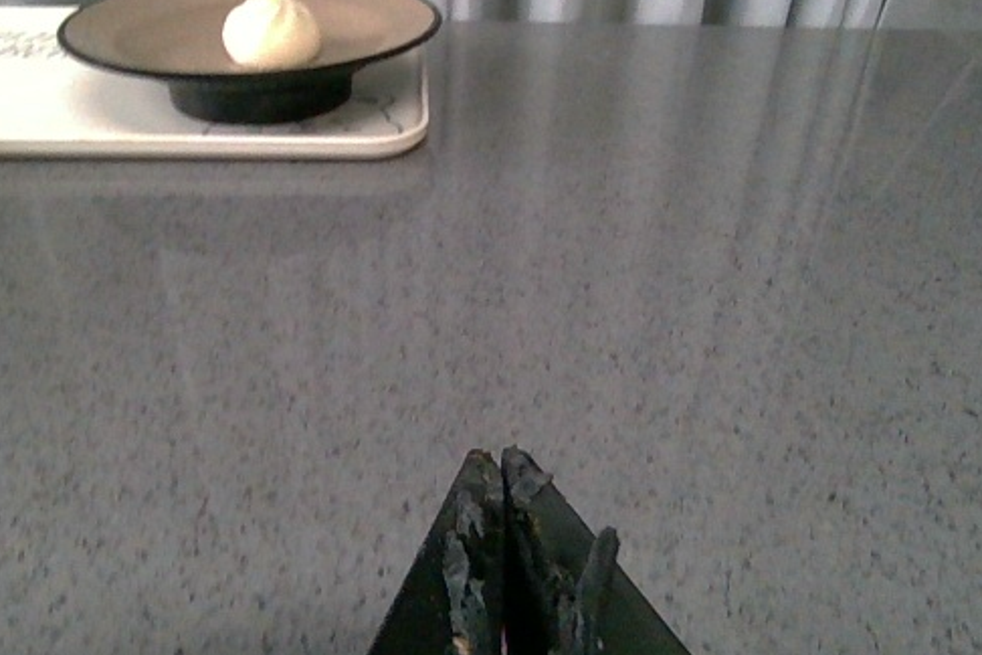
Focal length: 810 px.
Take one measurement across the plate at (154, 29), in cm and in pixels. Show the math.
Real size ≈ 19.2 cm
Opposite edges: (63, 48), (413, 48)
Size in the image = 413 - 63 = 350 px
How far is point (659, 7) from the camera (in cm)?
68.9
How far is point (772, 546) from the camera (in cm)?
21.9
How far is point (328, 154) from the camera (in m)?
0.43
